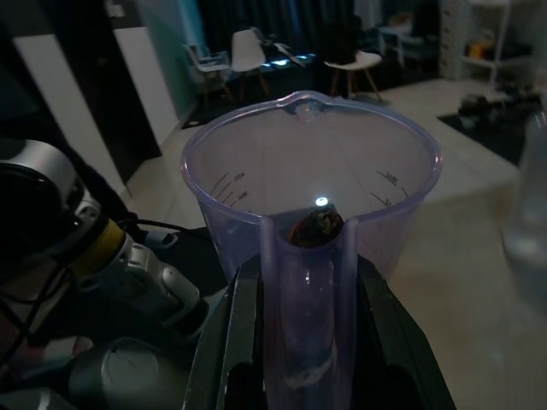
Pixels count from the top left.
Q: Between the point at (138,304) and the point at (323,353), what's closest to the camera?
Options: the point at (138,304) | the point at (323,353)
A: the point at (323,353)
Q: Between the point at (266,226) and the point at (48,153), what's closest to the camera?
Options: the point at (266,226) | the point at (48,153)
A: the point at (266,226)
Q: Between the point at (391,181) and the point at (320,360), what's closest to the camera?
Options: the point at (320,360) | the point at (391,181)
A: the point at (320,360)
Q: How far from the point at (48,153) is the point at (138,304)?
Options: 7.2 cm | 11.3 cm | 17.7 cm
A: 17.7 cm
Q: Distance from camera to the point at (378,350): does it exceed 16 cm?
Options: Yes | No
A: No
